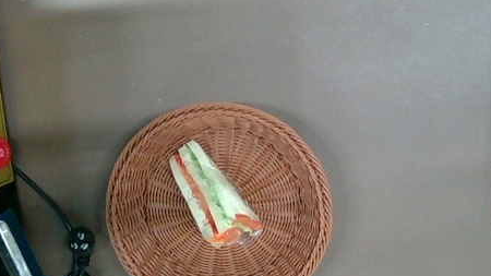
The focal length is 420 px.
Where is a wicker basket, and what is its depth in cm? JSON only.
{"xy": [282, 234], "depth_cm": 59.0}
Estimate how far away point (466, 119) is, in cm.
57.4
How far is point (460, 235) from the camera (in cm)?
60.0
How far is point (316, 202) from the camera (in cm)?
54.9
